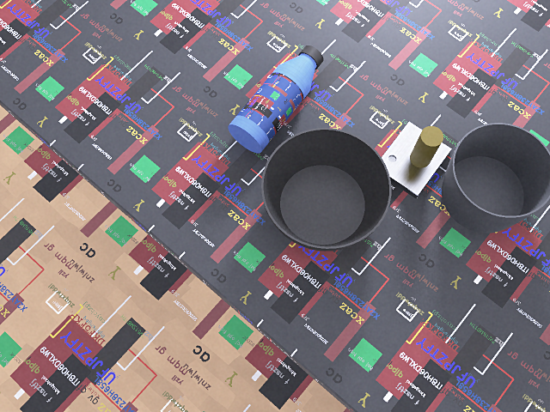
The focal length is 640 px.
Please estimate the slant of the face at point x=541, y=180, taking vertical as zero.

5 degrees

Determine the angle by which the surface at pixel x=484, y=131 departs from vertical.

3 degrees

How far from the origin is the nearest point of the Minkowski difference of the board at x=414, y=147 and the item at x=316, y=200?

0.018 meters

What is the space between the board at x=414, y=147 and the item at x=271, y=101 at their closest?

0.121 meters

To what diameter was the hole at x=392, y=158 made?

0.010 meters

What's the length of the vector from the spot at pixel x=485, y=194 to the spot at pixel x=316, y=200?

0.206 meters

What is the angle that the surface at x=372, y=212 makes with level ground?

66 degrees

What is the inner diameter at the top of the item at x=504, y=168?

0.111 meters

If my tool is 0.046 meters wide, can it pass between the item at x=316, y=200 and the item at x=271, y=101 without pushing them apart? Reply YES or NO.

NO

